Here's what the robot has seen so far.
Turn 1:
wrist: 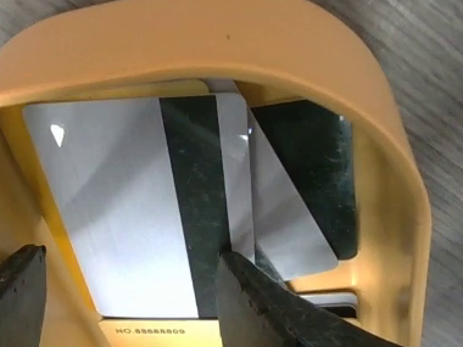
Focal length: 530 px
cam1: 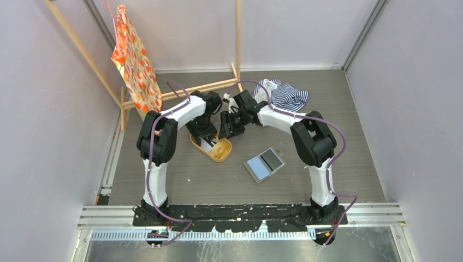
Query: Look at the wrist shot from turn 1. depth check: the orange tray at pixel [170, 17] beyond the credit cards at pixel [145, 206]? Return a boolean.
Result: False
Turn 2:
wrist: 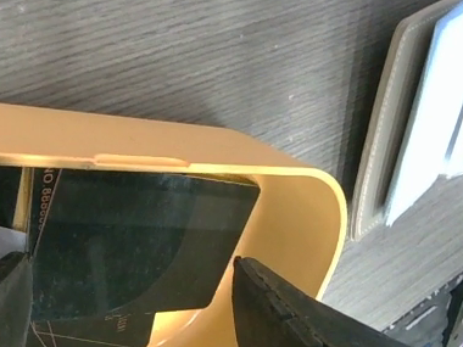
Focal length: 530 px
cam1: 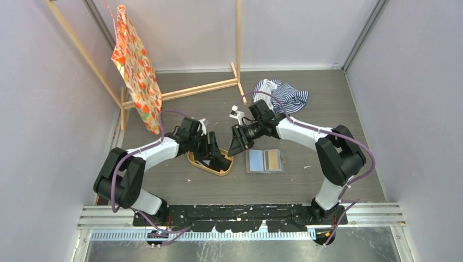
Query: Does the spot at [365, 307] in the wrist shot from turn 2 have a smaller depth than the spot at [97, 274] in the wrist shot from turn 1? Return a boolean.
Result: False
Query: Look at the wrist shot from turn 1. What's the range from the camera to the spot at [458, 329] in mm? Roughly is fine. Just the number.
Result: 181
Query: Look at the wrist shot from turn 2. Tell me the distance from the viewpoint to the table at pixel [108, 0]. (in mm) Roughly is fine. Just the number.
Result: 136
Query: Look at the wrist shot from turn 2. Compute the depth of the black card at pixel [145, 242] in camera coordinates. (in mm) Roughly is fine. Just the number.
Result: 168
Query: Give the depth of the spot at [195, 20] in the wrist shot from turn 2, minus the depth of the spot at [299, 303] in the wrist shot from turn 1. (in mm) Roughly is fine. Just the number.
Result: 56
